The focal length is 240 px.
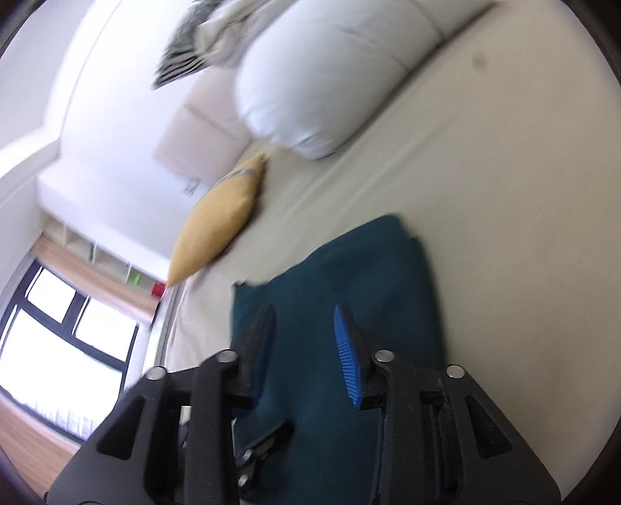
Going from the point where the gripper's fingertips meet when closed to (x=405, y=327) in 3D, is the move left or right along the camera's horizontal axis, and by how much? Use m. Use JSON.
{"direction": "right", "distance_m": 0.075}

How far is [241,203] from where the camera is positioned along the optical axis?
22.79 inches

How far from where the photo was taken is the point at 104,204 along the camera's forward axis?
1.635m

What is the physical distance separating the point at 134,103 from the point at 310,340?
2.159 meters

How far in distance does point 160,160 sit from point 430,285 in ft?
6.521

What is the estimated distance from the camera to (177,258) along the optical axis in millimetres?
697

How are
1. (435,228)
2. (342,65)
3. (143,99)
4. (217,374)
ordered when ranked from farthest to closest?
(143,99) → (342,65) → (435,228) → (217,374)

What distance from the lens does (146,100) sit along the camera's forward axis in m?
1.303

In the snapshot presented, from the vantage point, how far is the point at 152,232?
1892mm

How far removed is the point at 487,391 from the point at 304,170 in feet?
1.611

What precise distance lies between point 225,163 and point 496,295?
172.2cm

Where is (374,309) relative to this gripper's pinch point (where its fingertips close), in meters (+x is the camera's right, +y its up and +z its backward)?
(0.058, -0.011, -0.062)

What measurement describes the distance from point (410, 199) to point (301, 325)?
0.178m

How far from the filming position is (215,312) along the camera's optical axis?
0.518 metres

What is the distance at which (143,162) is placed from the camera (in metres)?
1.659

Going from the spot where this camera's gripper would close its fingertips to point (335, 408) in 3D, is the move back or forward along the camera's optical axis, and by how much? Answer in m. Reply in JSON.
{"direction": "forward", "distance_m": 0.043}

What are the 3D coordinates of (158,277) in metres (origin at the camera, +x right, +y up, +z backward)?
(-1.477, -0.257, -2.118)

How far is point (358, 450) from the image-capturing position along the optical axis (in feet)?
0.437

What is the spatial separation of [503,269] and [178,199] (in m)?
2.242

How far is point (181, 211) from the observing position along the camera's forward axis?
6.570 ft

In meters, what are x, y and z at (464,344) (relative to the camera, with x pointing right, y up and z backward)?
(0.108, -0.062, -0.125)

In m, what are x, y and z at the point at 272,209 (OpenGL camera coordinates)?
(-0.068, 0.094, -0.528)

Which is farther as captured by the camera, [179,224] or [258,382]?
[179,224]

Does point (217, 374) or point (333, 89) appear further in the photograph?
point (333, 89)

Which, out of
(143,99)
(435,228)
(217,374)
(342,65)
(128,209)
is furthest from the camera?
(128,209)

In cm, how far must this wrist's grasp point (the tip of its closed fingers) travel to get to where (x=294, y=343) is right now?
14.3

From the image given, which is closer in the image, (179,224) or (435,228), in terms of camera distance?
(435,228)
